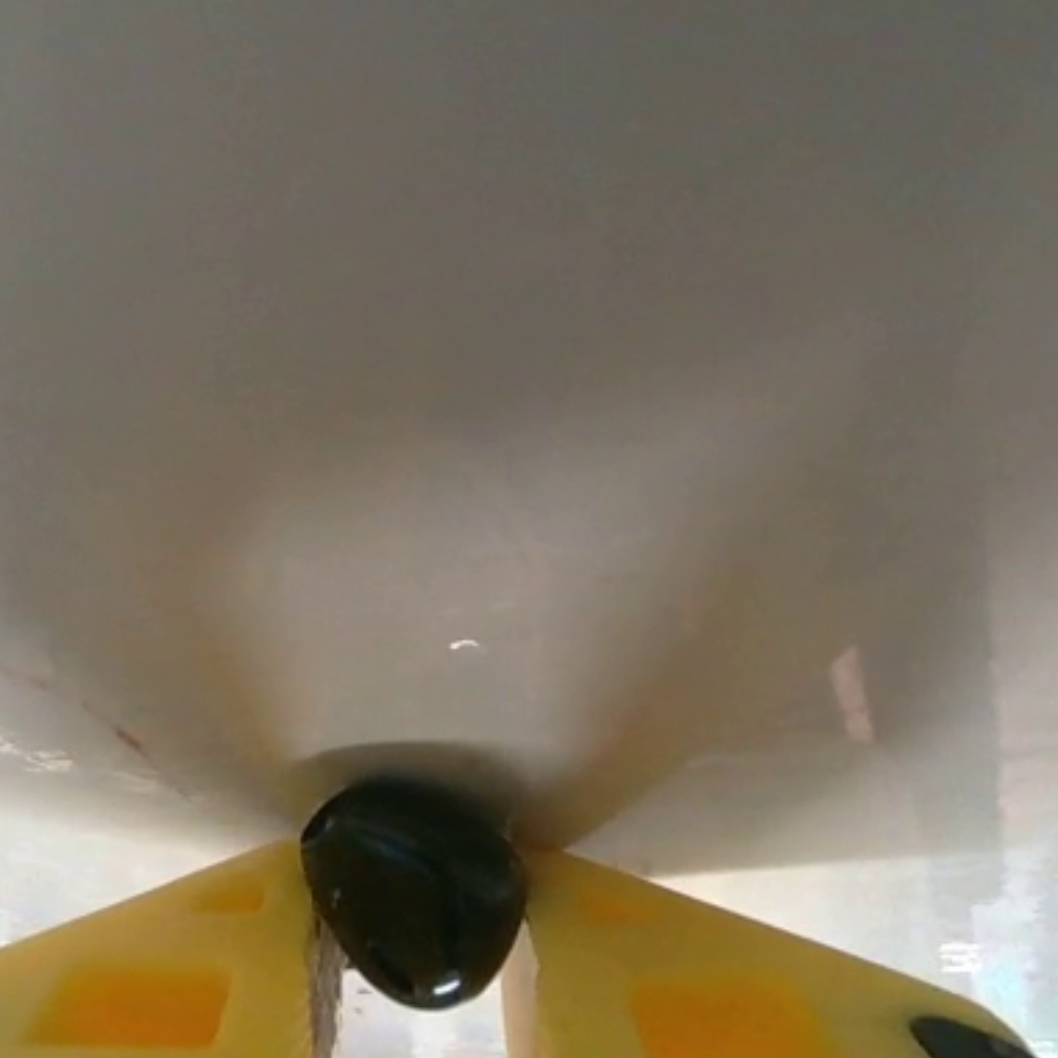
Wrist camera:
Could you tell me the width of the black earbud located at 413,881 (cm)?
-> 1.4 cm
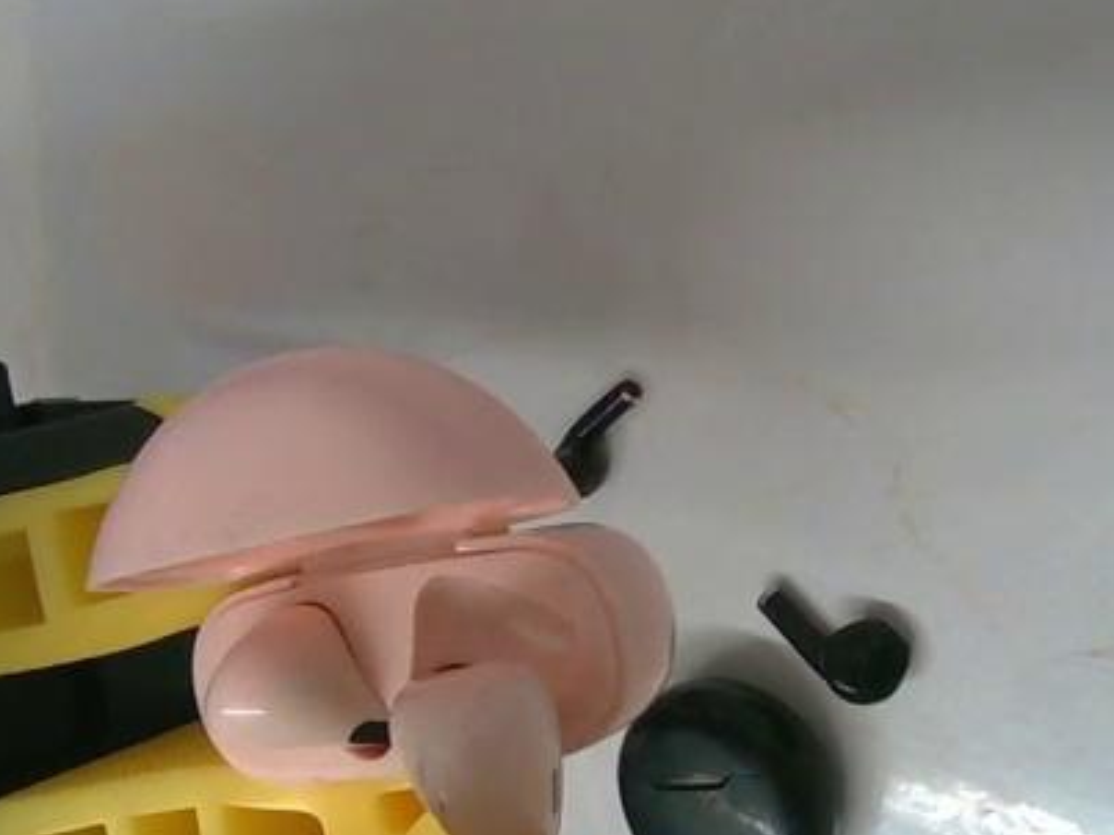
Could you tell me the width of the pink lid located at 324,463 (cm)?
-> 1.8 cm
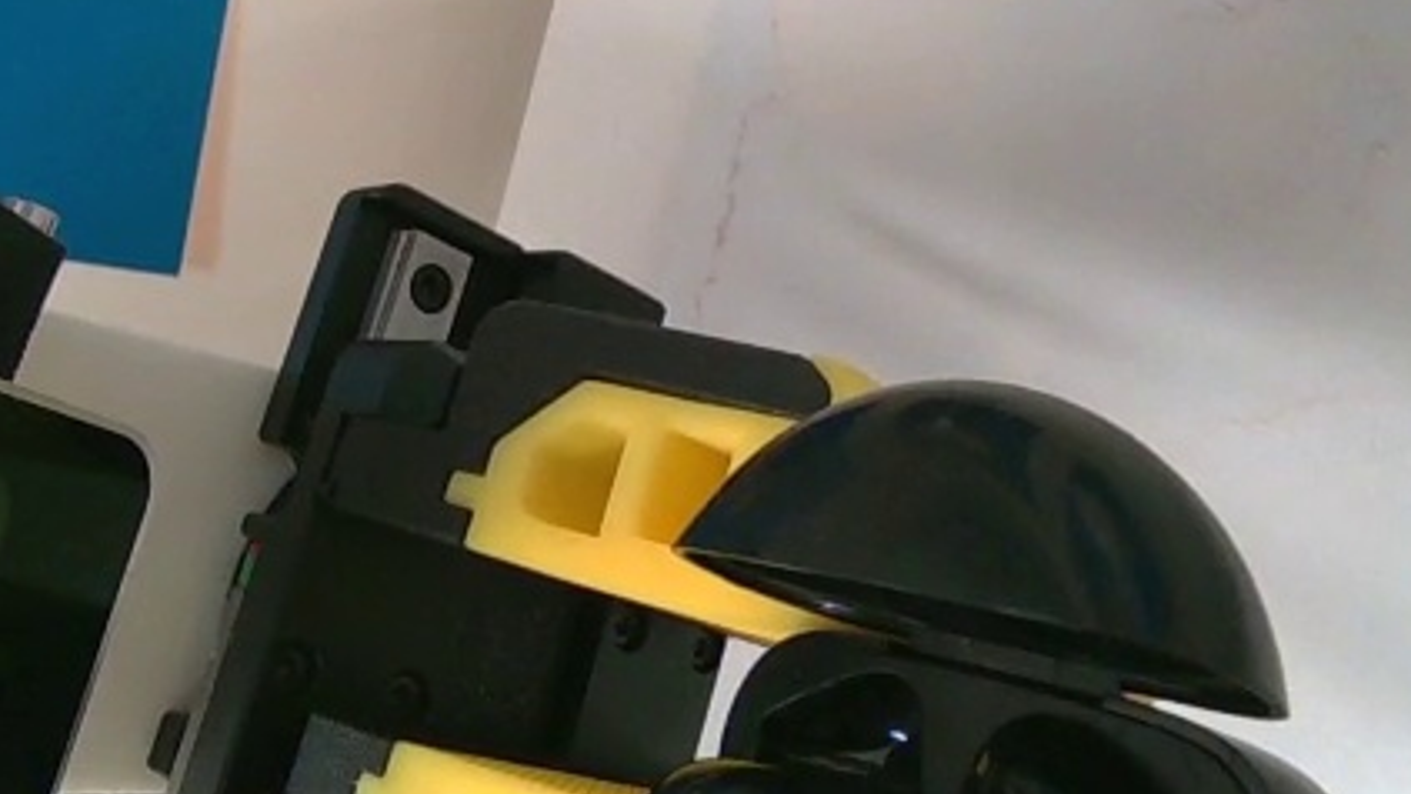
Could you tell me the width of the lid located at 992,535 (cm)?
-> 1.7 cm
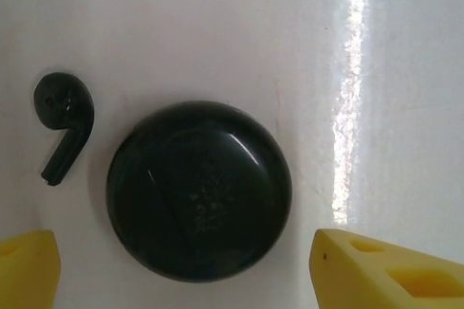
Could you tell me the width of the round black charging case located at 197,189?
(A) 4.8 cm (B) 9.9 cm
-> (A) 4.8 cm
